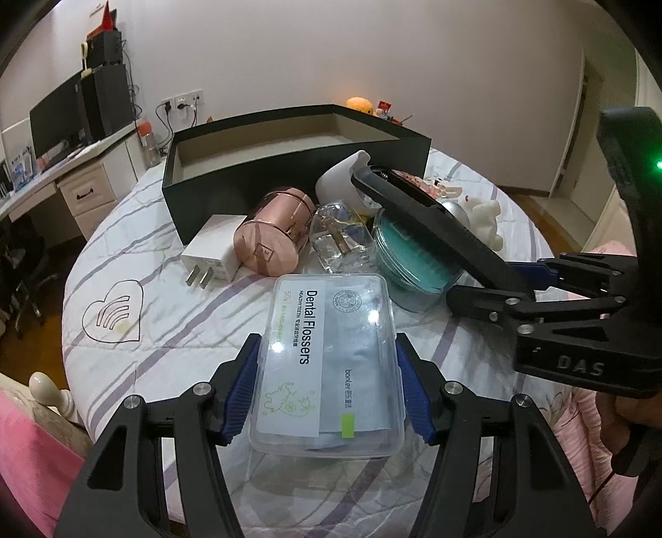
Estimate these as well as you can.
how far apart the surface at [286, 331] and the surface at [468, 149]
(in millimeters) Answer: 2097
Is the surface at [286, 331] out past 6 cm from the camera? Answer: yep
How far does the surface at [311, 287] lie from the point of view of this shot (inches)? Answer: 4.9
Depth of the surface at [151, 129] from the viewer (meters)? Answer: 0.970
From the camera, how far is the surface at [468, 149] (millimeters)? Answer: 1580
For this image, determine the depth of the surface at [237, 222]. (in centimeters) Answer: 18.0
